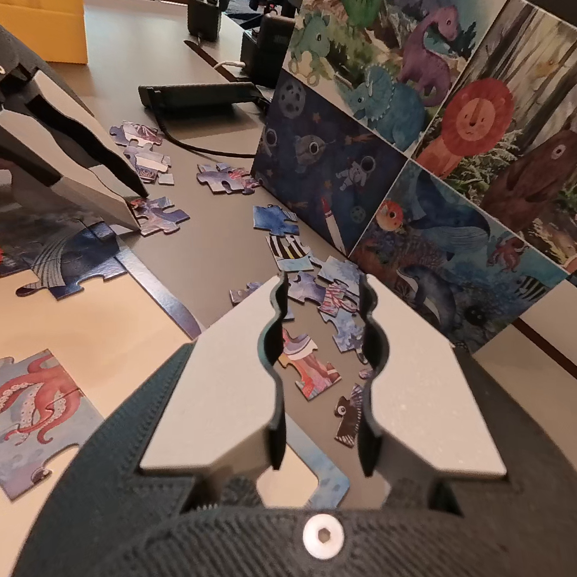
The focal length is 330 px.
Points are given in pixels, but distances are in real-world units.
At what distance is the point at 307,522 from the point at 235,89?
0.485m

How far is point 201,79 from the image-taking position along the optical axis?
515 mm

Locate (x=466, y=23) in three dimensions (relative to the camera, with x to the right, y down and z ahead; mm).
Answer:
(121, -178, 223)

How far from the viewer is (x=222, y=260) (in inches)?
11.79

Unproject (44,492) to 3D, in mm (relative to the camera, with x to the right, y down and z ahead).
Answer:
(-118, 101, 172)

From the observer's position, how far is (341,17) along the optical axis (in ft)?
0.902

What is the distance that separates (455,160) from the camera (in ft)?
0.821

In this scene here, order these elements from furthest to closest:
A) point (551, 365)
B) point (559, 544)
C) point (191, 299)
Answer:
point (551, 365)
point (191, 299)
point (559, 544)

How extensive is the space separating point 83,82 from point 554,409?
608 mm

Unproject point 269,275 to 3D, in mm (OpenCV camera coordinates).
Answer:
(-16, -10, 302)

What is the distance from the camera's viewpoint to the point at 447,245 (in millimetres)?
273

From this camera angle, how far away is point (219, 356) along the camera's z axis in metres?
0.090

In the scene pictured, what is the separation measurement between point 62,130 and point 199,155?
0.139m

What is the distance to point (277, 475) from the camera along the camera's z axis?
0.196m

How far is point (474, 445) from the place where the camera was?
61 mm

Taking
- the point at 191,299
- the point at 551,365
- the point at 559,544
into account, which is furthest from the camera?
the point at 551,365

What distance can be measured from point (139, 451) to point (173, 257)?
0.776ft

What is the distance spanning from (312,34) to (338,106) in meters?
0.060

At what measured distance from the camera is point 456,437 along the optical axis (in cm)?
6.3

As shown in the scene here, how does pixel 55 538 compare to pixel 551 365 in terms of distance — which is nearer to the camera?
pixel 55 538

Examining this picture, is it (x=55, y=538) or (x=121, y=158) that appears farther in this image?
(x=121, y=158)

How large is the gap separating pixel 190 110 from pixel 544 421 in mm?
521
